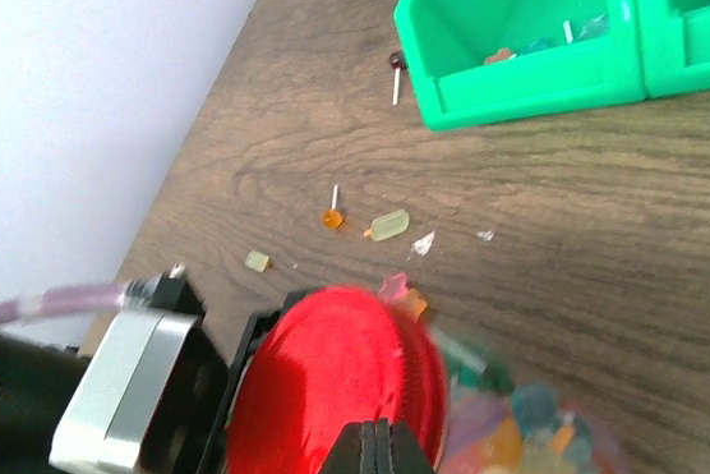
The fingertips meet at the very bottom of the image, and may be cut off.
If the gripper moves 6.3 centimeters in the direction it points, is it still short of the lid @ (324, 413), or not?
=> no
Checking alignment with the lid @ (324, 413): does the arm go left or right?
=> I'd say left.
